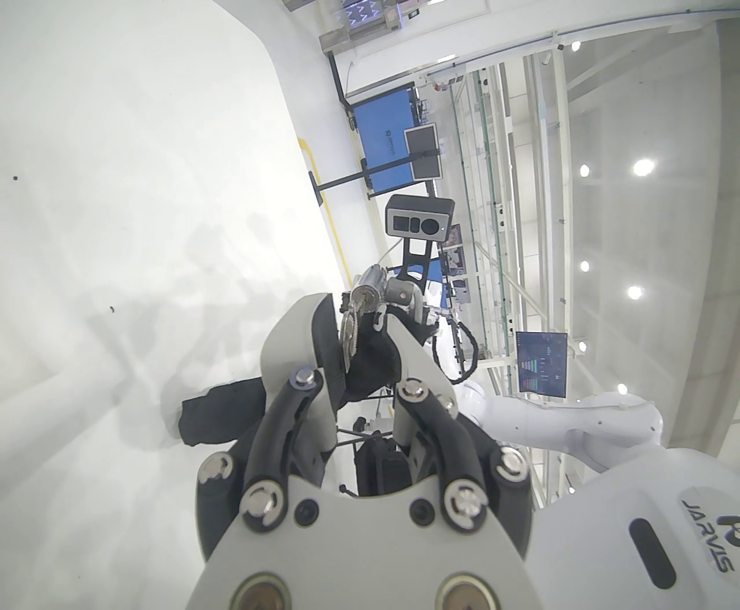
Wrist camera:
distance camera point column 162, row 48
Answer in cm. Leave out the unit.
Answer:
26
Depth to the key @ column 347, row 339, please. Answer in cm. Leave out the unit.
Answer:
13
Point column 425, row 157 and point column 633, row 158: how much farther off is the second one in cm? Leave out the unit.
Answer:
117
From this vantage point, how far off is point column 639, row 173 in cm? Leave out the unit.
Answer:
342
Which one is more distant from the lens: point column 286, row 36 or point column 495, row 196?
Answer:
point column 495, row 196
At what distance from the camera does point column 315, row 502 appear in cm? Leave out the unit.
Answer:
6
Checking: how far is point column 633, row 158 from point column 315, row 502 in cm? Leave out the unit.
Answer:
544
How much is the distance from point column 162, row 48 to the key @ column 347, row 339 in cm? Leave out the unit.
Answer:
38
